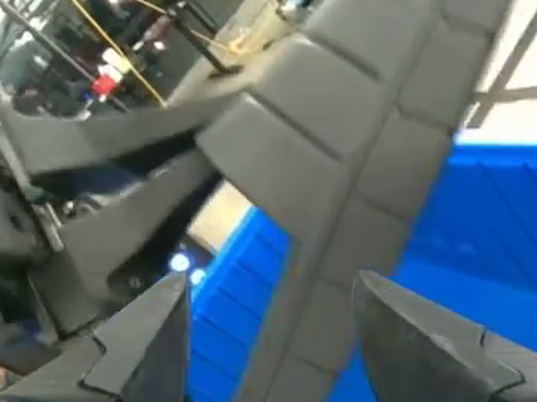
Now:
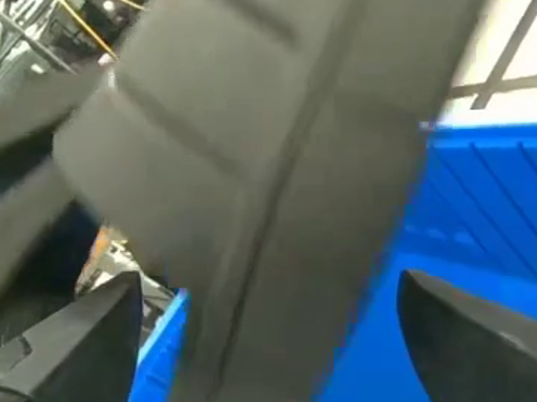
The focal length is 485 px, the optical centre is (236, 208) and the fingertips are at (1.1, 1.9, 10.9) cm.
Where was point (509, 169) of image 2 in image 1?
[514, 186]
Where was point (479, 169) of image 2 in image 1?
[486, 185]
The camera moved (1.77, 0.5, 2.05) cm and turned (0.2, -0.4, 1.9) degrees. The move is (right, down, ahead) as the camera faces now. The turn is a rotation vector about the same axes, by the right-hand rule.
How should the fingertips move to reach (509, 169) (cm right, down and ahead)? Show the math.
In image 1: (514, 186)
Lens distortion: small
Corrected for the turn = (514, 186) rotated by (-0.2, 0.4, -1.9) degrees = (518, 178)
Parallax in x = 518 - 509 = 9 px, too small to triangulate
Depth by eye ≈ 30.6 cm
Right of the camera ≈ 17.4 cm
Down from the camera ≈ -2.5 cm
From the fingertips = (right, down, depth) - fingertips = (17.4, -2.5, 30.6) - (1.1, 1.9, 10.9) = (16.3, -4.4, 19.7) cm
Between the fingers? no
